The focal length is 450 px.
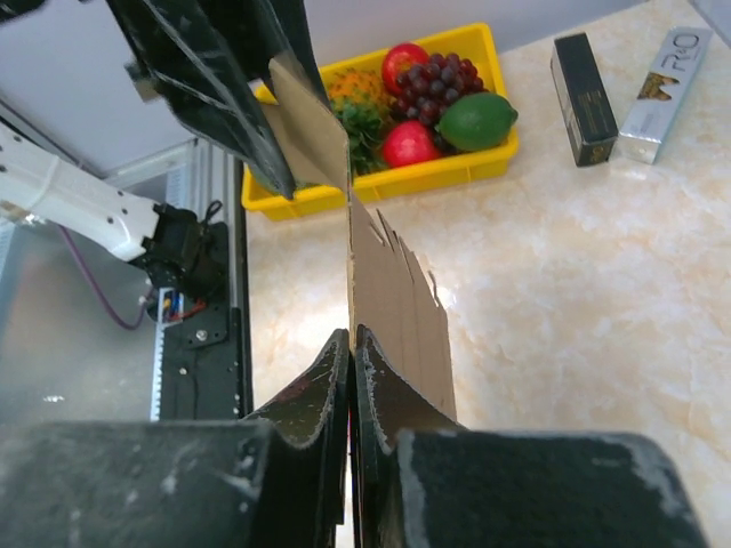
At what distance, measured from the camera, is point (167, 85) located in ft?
0.63

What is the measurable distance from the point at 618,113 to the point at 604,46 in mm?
132

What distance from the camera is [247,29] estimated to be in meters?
0.19

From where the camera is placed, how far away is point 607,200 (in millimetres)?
537

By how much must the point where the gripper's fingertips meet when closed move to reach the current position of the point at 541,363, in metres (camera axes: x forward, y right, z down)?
(0.330, 0.193, 0.072)

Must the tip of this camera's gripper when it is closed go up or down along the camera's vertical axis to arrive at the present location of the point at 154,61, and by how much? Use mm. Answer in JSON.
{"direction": "up", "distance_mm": 109}

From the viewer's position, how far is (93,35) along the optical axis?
624 millimetres

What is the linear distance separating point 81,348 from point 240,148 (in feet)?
2.08

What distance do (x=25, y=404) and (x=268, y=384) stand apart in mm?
398

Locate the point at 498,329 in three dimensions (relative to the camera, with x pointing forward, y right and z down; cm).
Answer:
(50.8, 15.1, 5.9)

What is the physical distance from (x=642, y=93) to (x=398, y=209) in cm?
33.1

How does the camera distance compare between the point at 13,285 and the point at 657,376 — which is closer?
the point at 657,376

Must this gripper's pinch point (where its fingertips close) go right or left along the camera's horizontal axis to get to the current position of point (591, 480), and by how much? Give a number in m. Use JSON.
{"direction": "right", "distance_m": 0.020}

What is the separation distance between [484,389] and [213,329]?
14.21 inches

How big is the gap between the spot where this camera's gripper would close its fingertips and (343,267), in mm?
458

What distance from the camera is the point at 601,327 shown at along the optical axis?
0.48m

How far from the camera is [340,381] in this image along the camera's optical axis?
10.0 cm

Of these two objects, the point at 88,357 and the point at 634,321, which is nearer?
the point at 634,321

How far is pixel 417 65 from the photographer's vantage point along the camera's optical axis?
1.858 feet

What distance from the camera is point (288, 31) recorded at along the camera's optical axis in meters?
0.16

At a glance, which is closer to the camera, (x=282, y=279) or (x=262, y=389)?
(x=262, y=389)

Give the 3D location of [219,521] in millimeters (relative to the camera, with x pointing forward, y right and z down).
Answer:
(29, -10, 16)

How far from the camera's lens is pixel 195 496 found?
30 mm

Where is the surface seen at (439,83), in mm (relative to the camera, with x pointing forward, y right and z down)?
(551, 91, -240)

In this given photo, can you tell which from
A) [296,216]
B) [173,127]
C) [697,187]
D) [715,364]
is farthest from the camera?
[173,127]

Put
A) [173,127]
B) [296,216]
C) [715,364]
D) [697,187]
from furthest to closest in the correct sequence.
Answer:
[173,127]
[296,216]
[697,187]
[715,364]
